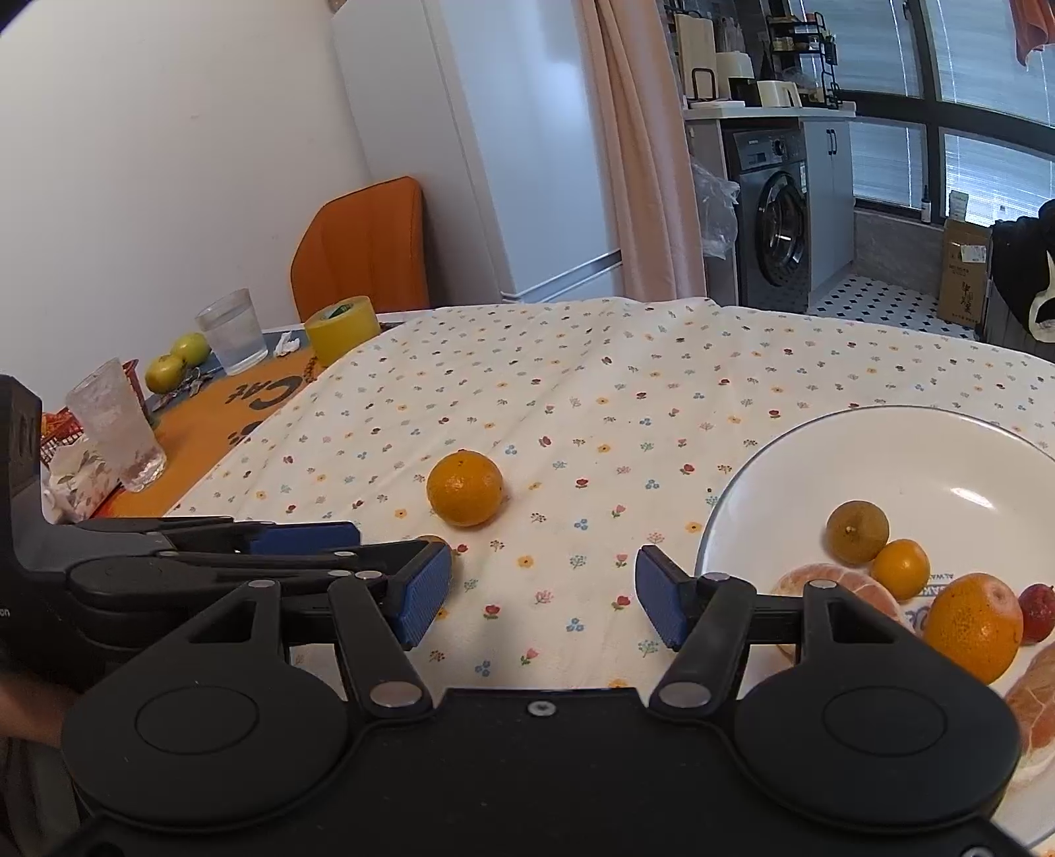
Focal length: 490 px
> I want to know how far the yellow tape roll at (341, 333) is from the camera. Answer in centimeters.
47.1 centimeters
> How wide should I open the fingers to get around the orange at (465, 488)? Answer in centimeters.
4.1 centimeters
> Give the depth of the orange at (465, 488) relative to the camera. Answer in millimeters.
238 millimeters
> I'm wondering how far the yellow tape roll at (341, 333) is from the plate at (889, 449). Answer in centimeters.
47.8 centimeters
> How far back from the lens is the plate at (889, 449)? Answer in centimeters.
18.8 centimeters
